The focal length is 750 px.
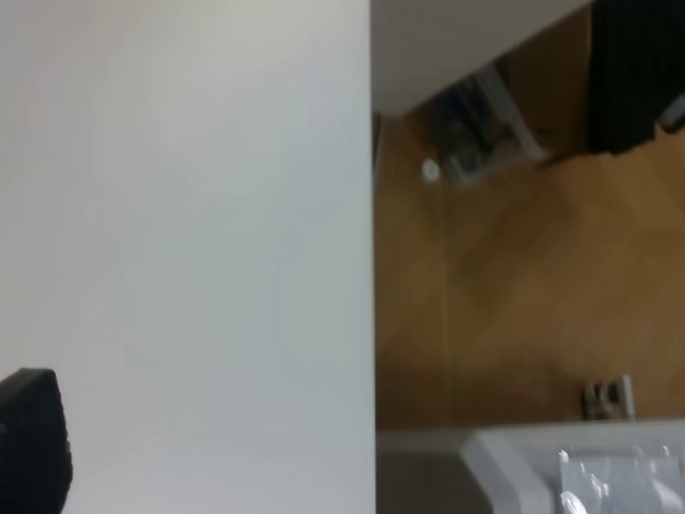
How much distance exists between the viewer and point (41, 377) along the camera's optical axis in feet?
0.371

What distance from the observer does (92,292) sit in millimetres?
344

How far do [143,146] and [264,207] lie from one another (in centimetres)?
7.0

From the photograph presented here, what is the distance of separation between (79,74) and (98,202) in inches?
2.43

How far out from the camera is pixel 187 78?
39.4 cm

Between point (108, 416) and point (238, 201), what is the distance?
12.6 cm

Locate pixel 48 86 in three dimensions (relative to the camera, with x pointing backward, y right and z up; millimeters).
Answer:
(-351, -134, 78)

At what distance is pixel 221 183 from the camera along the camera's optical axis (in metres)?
0.394

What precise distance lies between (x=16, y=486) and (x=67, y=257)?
0.251m

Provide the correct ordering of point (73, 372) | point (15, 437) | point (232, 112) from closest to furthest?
point (15, 437) → point (73, 372) → point (232, 112)

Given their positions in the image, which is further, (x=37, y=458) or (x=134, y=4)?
(x=134, y=4)

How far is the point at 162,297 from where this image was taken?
1.193 ft

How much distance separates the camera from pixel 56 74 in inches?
13.95

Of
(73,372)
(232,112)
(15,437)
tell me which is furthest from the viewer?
(232,112)

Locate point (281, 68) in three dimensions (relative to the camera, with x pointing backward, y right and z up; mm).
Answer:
(-432, -35, 108)

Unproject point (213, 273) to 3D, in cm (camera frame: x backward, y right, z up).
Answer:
(-38.1, -6.5, -0.8)

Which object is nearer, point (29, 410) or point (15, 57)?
point (29, 410)

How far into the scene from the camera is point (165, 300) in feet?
1.193

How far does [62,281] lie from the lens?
338 mm

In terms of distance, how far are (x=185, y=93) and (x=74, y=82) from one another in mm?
55

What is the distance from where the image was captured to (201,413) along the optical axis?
0.365 m

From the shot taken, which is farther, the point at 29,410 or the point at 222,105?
the point at 222,105

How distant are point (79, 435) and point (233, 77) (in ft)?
0.654
